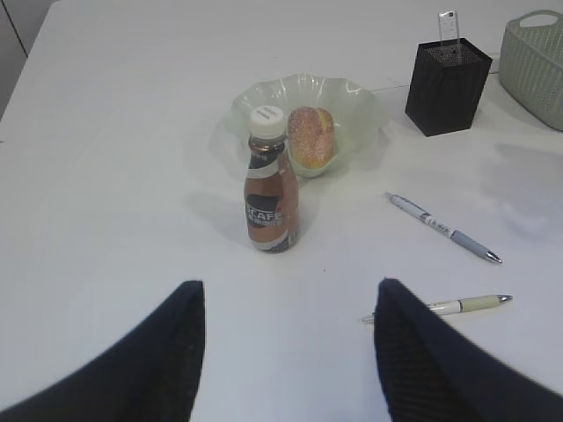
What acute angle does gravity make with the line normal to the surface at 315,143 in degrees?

38°

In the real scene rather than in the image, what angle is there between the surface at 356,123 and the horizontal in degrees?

52°

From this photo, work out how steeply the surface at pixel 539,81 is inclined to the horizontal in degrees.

81°

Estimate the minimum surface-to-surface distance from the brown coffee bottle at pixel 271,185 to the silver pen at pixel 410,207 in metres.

0.13 m

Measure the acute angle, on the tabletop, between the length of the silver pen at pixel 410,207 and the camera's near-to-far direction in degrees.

39°

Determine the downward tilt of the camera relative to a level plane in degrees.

45°

